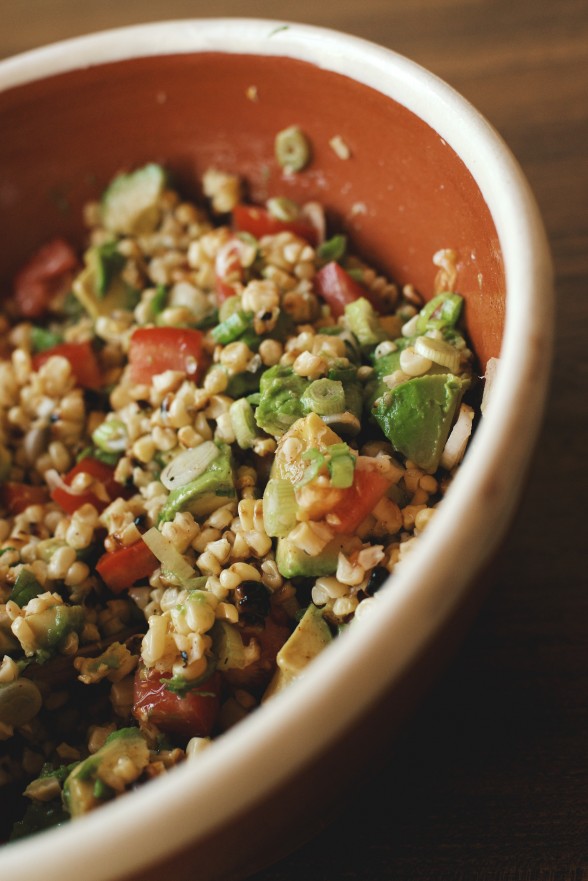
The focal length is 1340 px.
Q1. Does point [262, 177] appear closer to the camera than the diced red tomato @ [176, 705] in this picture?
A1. no

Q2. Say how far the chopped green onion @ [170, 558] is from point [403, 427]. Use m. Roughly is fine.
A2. 0.06 m

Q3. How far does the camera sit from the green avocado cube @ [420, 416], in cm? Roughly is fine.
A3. 29 cm

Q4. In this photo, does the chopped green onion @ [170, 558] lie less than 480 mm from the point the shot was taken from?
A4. yes

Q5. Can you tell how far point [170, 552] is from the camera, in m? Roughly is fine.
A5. 0.30 m

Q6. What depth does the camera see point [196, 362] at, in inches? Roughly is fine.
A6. 13 in

